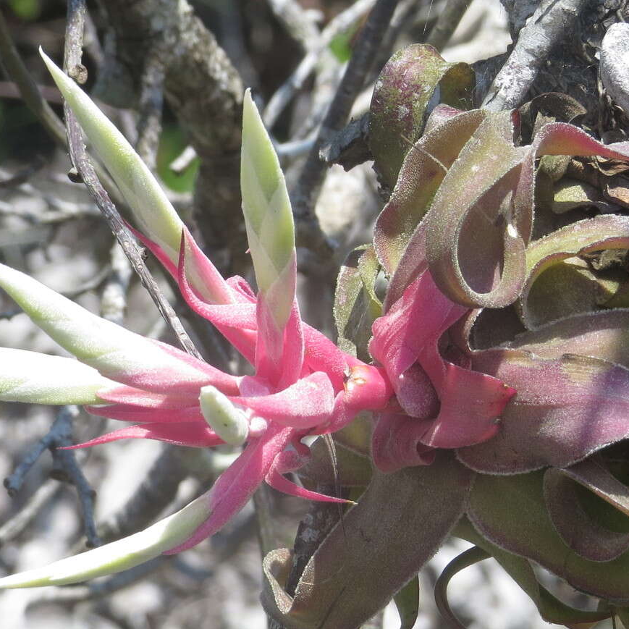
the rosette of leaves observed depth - 403 millimetres.
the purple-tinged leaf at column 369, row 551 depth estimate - 414 millimetres.
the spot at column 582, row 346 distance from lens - 415 millimetres.
